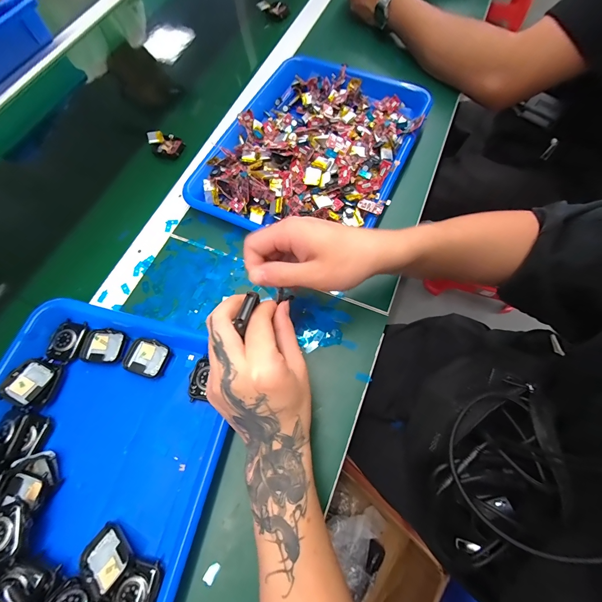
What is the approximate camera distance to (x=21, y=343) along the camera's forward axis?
0.996 ft

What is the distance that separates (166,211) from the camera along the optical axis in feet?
1.326

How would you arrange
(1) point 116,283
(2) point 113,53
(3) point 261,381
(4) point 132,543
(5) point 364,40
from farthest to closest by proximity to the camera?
(2) point 113,53 > (5) point 364,40 > (1) point 116,283 > (4) point 132,543 > (3) point 261,381

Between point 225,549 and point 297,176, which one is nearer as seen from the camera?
point 225,549

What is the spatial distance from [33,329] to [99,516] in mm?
202

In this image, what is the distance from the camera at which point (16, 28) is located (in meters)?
0.513

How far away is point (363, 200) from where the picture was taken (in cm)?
35.3

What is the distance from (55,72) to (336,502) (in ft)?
4.052

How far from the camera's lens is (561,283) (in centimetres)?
26.8

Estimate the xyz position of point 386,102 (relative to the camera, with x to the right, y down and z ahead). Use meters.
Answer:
(0.128, -0.297, 0.434)

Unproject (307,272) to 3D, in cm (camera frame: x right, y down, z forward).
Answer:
(0.5, -2.4, 23.9)

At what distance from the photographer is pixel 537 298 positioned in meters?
0.301

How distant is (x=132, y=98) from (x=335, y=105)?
1.007m

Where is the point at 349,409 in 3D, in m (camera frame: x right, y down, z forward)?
(0.051, 0.113, 0.302)

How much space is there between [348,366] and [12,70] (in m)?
0.795

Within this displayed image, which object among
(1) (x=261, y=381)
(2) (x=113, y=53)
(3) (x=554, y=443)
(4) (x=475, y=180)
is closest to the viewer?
(1) (x=261, y=381)

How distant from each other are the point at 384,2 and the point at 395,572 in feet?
4.025

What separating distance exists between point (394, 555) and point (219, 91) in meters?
1.710

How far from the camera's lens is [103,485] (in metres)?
0.276

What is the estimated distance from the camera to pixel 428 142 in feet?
1.811

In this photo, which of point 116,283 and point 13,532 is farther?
point 116,283

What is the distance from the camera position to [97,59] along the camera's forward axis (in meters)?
0.955

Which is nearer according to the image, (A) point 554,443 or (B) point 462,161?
(A) point 554,443
